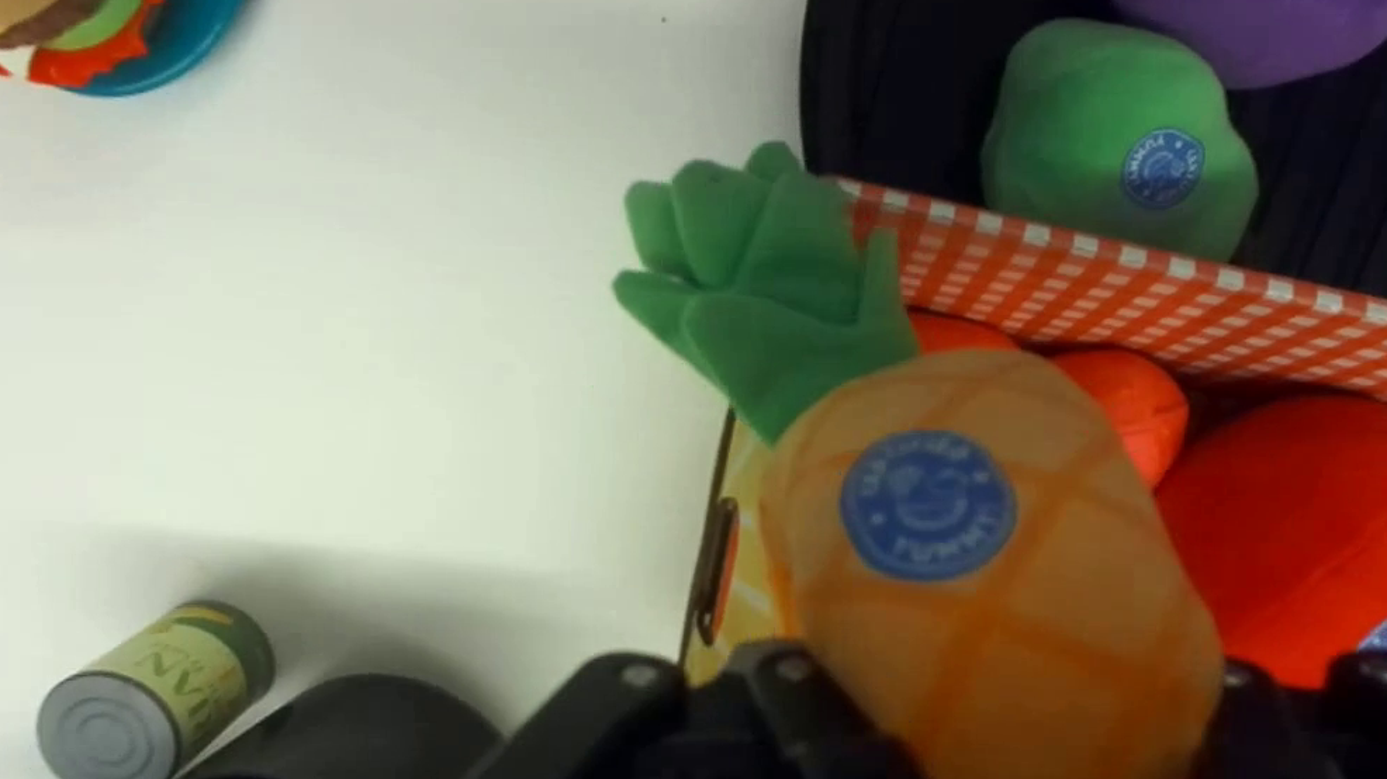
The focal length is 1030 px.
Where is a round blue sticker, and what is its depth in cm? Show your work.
Location: (926, 488)
Opposite edges: (853, 542), (998, 469)
Apparent span = √((998 - 853)² + (542 - 469)²) = 162 px
Real span ≈ 2.1 cm
Depth = focal length × real span / apparent span = 1030 × 2.1 / 162 = 13.4 cm
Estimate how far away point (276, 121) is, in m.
0.323
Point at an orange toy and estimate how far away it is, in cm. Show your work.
Location: (1131, 385)
Opposite edges: (1098, 350), (1177, 454)
Apparent span = √((1177 - 1098)² + (454 - 350)²) = 131 px
Real span ≈ 3.6 cm
Depth = focal length × real span / apparent span = 1030 × 3.6 / 131 = 28.3 cm
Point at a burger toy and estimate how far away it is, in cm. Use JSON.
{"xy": [100, 38], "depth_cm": 29.6}
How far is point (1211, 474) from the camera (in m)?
0.278
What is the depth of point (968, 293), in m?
0.258
